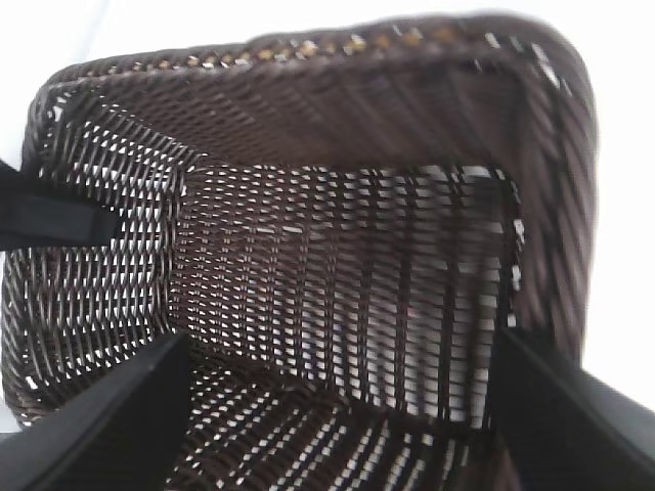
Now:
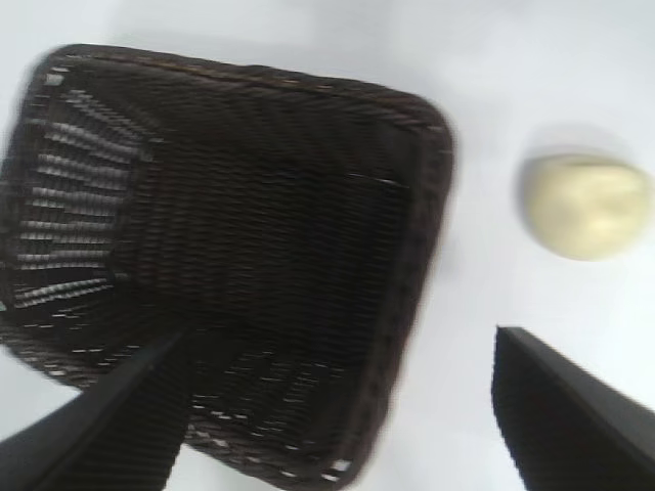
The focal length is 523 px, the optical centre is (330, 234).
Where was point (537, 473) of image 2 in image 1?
on the gripper
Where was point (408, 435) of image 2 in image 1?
out of view
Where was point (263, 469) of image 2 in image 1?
out of view
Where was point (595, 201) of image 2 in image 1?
out of view
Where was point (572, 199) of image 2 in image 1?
out of view
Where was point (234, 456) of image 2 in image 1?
out of view
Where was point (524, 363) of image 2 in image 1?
on the gripper
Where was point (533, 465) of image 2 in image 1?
on the gripper
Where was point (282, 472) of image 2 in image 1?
out of view
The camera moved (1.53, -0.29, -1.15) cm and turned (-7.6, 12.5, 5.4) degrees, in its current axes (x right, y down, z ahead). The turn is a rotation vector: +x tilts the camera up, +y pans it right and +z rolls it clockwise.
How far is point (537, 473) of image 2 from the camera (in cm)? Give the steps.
Same point in image 1: it moves with the camera, so can't triangulate
Depth ≈ 10.0 cm
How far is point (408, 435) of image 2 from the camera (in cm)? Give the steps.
Same point in image 1: out of view, so can't triangulate
Depth ≈ 31.8 cm
